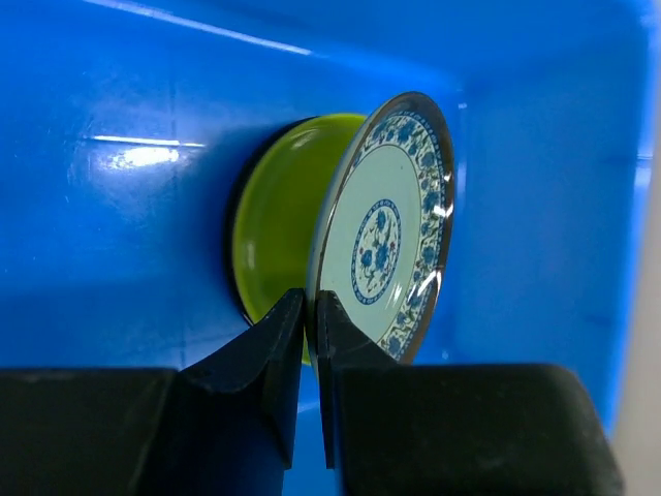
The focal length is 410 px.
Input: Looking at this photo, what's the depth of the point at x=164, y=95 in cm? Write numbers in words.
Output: Twenty-one centimetres
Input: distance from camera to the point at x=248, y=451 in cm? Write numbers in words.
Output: Six centimetres
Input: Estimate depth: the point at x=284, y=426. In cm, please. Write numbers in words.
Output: Ten centimetres
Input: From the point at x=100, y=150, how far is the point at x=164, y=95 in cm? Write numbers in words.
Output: Four centimetres
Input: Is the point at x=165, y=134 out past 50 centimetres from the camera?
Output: No
